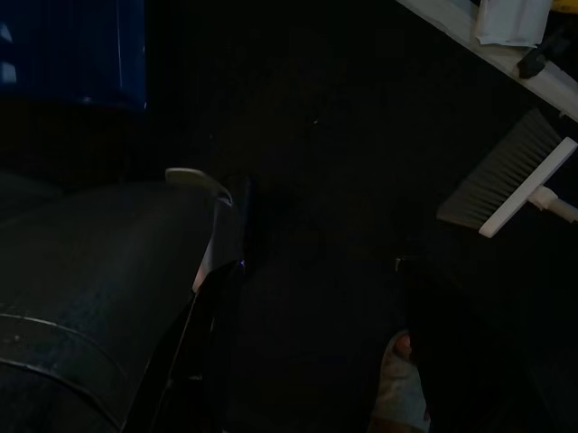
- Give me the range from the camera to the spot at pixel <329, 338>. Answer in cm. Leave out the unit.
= 70.6
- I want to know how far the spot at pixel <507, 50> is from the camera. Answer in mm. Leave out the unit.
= 626
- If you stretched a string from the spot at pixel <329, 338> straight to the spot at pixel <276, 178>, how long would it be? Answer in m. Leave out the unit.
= 0.321
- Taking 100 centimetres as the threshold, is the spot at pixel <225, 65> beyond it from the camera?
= no
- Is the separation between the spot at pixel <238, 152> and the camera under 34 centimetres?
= no
